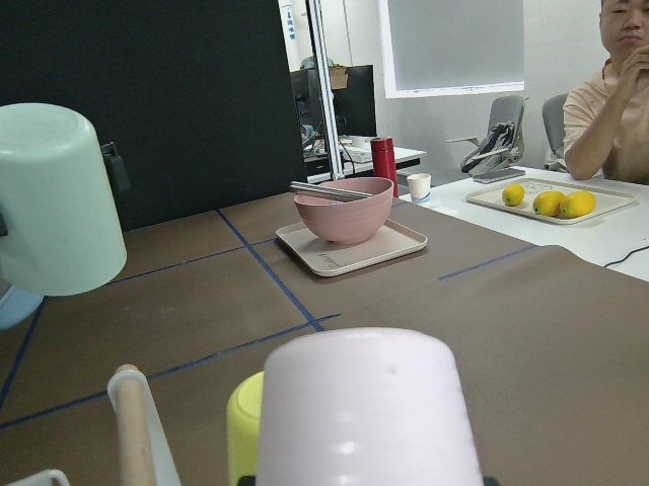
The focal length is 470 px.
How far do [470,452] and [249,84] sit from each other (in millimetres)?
1312

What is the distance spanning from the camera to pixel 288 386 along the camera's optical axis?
0.111m

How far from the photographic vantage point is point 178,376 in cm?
57.0

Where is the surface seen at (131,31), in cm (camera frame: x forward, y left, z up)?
(115.5, 48.0, 51.8)

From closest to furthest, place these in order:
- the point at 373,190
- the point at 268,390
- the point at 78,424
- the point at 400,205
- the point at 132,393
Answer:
the point at 268,390
the point at 132,393
the point at 78,424
the point at 373,190
the point at 400,205

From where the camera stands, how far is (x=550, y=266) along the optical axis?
0.693 metres

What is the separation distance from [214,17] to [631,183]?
1.231m

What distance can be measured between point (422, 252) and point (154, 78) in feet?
2.758

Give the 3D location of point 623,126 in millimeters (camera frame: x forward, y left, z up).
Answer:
(1345, -855, 333)

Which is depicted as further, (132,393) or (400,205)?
(400,205)

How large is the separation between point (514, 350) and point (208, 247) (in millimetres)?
701

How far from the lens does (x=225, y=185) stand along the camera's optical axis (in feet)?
4.415

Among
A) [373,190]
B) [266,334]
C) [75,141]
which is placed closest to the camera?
[75,141]

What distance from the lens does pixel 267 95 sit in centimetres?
132.9

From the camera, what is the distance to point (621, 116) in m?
1.310

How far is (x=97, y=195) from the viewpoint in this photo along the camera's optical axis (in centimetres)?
32.4

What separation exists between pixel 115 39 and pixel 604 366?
1214mm

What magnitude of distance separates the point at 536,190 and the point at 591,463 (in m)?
1.146

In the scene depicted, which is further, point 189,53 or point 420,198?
point 420,198

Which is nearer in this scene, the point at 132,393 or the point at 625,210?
the point at 132,393

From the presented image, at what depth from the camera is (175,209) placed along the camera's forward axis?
1306 mm

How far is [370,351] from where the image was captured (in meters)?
0.111

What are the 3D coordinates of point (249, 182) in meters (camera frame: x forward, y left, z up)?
(1.371, 0.222, 0.172)
